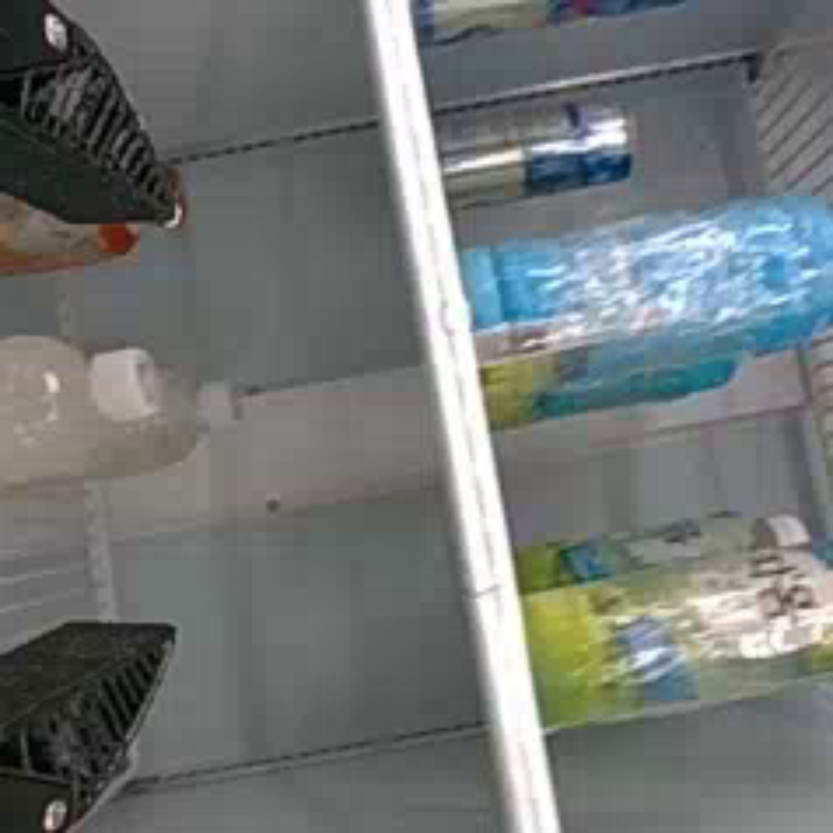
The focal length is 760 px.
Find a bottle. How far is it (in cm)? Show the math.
Location: (677, 638)
Edges: (730, 556), (757, 693)
Apparent span = sqrt((757 - 730)^2 + (693 - 556)^2) = 140 px
Actual span: about 5.4 cm
Depth = focal length * actual span / apparent span = 760 * 5.4 / 140 = 29.3 cm
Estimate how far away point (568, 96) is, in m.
0.60
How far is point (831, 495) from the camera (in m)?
0.57
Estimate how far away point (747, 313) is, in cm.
30.3
